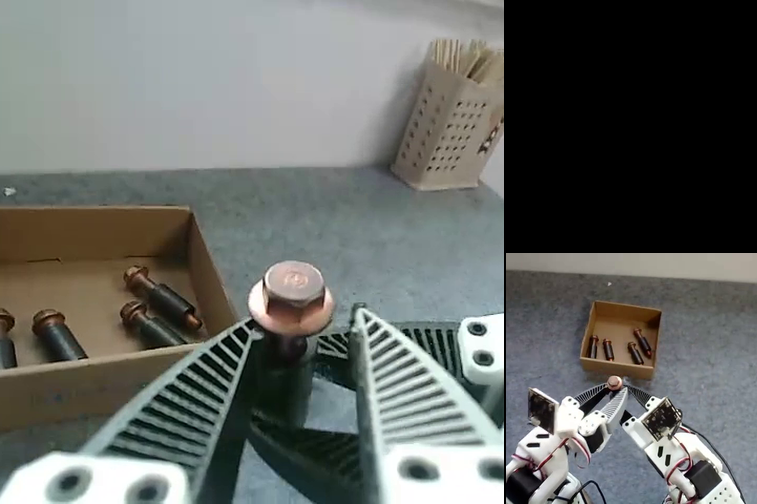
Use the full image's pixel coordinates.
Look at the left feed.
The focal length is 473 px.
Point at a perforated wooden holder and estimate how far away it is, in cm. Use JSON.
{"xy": [464, 100], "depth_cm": 59.4}
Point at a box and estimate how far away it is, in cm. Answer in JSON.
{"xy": [76, 383], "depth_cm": 26.1}
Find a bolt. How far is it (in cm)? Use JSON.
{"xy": [293, 295], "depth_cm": 11.4}
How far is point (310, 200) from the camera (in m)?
0.574
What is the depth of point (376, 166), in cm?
70.9
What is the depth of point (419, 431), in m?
0.083
